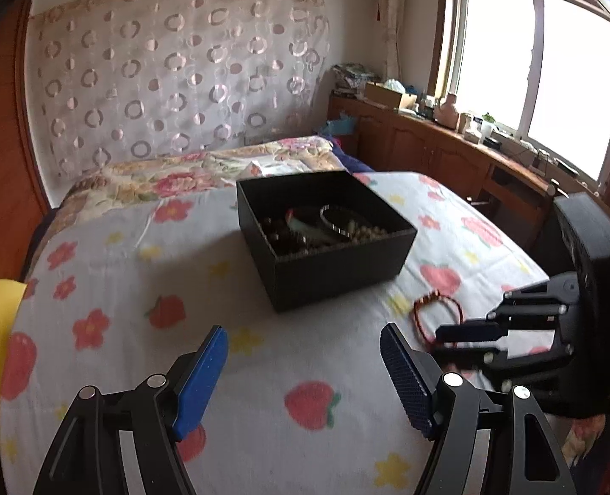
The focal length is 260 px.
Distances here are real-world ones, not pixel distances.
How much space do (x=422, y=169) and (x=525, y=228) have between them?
2.381 feet

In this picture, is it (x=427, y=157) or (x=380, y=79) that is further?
(x=380, y=79)

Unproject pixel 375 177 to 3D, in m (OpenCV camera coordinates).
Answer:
(0.120, -0.120, 0.426)

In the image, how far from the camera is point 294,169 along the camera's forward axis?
1.097 metres

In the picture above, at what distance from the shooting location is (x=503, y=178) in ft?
3.329

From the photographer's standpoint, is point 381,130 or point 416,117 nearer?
point 416,117

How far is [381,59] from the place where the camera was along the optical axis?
170.8 cm

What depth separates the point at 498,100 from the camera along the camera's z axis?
1.200 m

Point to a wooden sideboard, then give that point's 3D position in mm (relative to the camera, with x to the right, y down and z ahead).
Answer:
(432, 142), at (736, -616, 1297)

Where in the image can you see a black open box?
[326, 244]

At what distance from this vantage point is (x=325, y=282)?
19.5 centimetres

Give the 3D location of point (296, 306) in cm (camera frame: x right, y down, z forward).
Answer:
(-0.7, 4.6, 20.0)

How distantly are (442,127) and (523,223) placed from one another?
2.490 feet

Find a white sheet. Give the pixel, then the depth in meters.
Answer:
[263,396], 0.145 meters

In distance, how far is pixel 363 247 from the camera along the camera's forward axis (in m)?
0.188

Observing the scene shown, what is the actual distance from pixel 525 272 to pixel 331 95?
2.176 m

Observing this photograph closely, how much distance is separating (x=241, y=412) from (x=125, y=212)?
307mm

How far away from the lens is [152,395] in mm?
60

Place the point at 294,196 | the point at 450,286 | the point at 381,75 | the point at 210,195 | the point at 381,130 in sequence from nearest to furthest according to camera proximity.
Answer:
the point at 450,286
the point at 294,196
the point at 210,195
the point at 381,130
the point at 381,75

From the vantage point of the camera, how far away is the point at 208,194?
33.8cm
